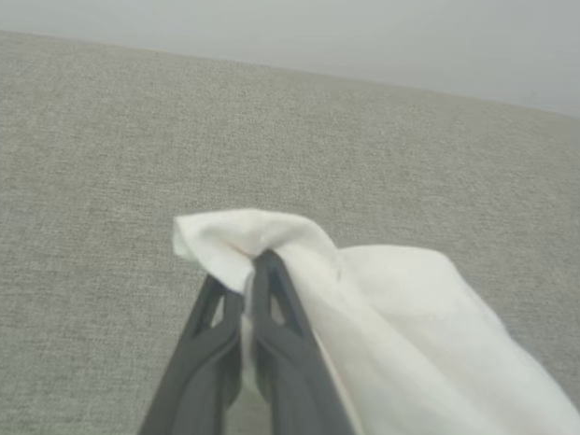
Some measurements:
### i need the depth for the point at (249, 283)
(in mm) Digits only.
87

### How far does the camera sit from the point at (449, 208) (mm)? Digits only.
254

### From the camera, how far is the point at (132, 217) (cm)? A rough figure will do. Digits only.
20

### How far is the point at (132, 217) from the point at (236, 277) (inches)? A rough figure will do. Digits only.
5

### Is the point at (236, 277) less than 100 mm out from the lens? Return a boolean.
true

